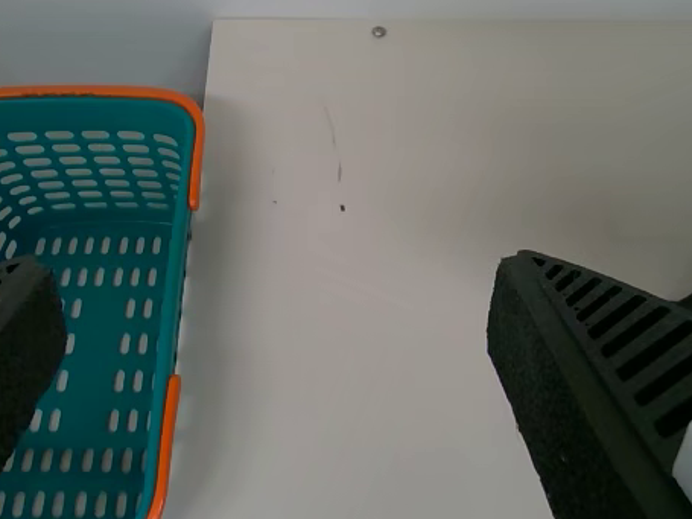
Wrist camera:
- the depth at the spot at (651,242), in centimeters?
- 50.0 cm from the camera.
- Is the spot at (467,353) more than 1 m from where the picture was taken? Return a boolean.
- False
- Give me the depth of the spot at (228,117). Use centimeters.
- The camera is 53.5 cm from the spot at (228,117).
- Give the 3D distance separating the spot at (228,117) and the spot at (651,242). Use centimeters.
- About 38.0 cm, straight-line.
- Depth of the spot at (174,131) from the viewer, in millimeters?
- I'd estimate 505 mm.
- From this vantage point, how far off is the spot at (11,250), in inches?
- It's roughly 23.9 in from the lens.
